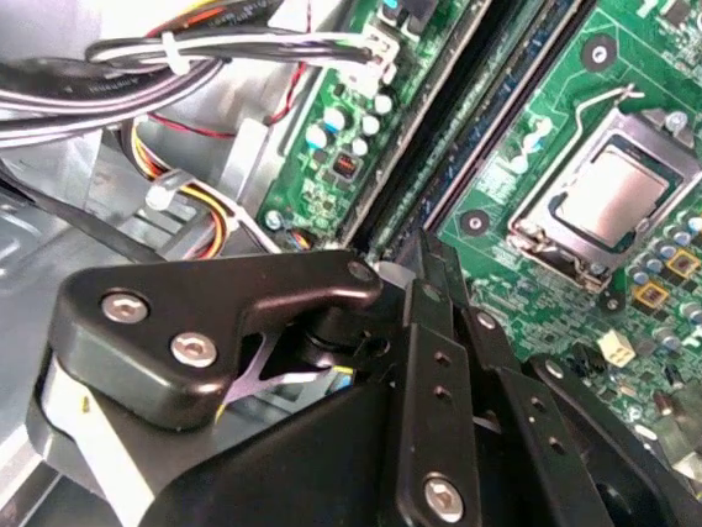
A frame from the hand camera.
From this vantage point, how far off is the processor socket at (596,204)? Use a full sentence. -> From where the picture was taken, the processor socket at (596,204) is about 19.1 cm away.
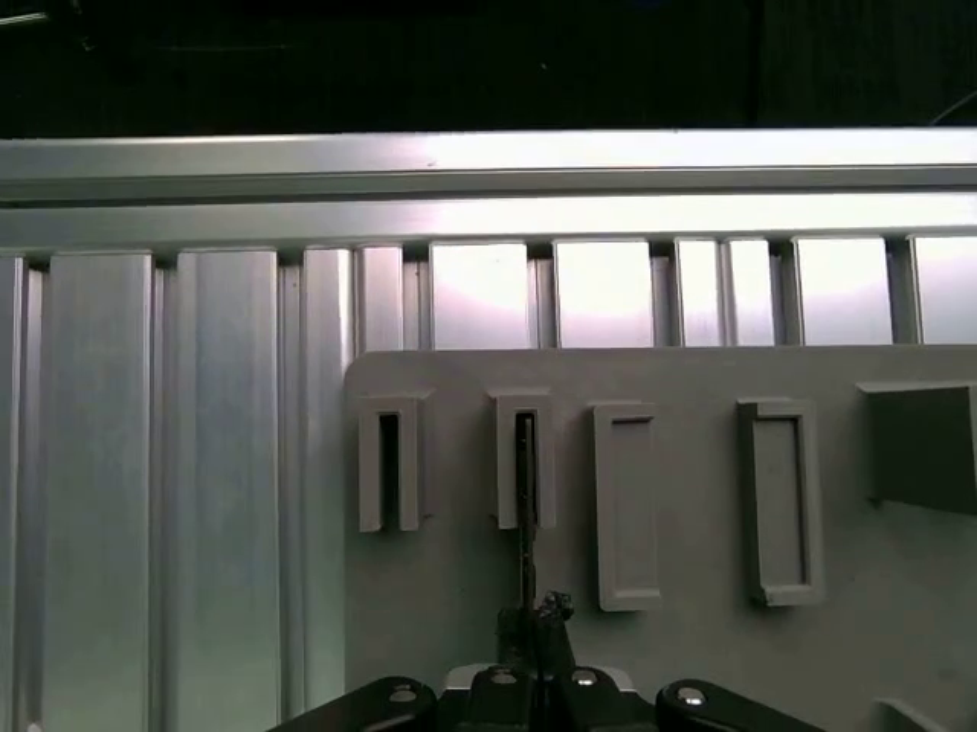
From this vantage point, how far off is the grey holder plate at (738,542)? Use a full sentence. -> From where the picture was taken, the grey holder plate at (738,542) is about 18.2 cm away.
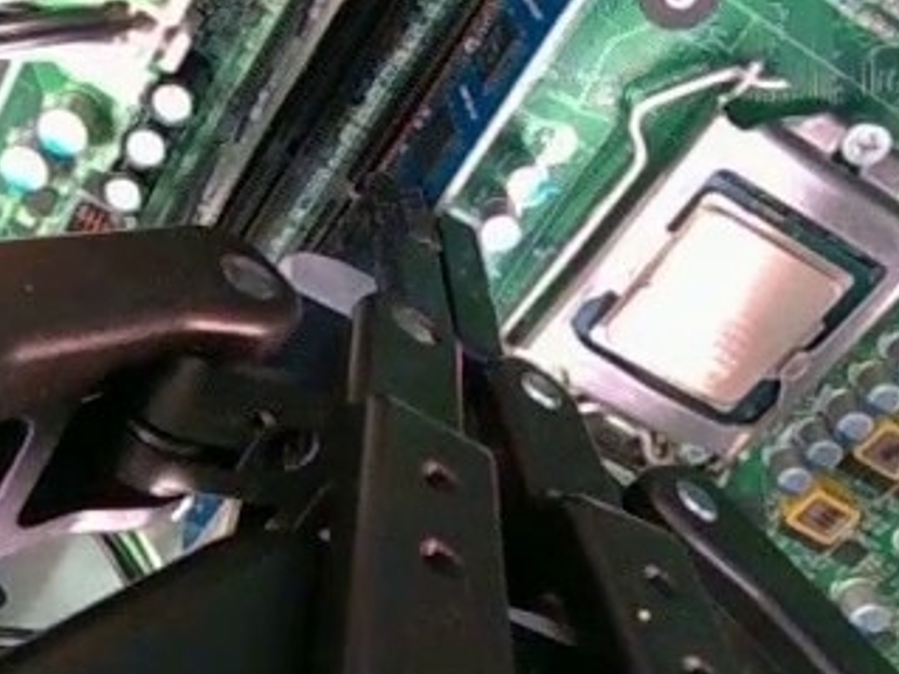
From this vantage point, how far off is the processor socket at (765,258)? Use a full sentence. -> From where the picture was taken, the processor socket at (765,258) is about 17.8 cm away.
